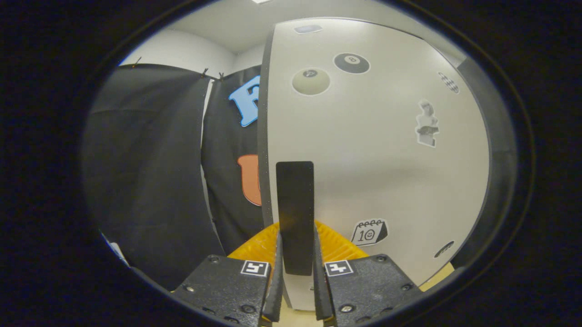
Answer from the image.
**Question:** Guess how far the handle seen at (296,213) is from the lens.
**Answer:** 12.0 cm

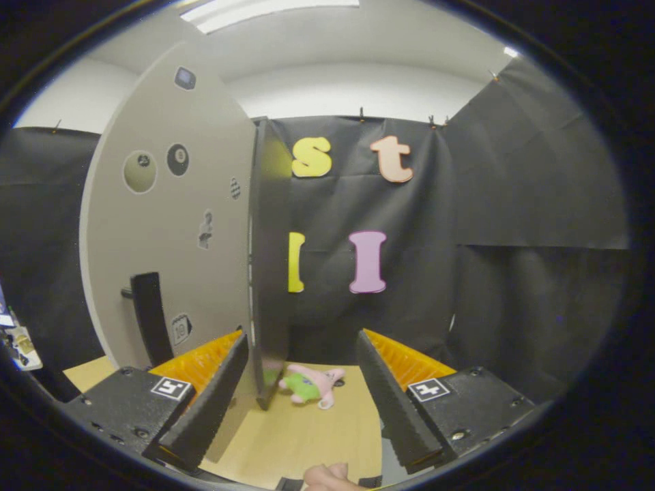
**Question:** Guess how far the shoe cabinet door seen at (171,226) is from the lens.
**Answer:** 20.7 cm

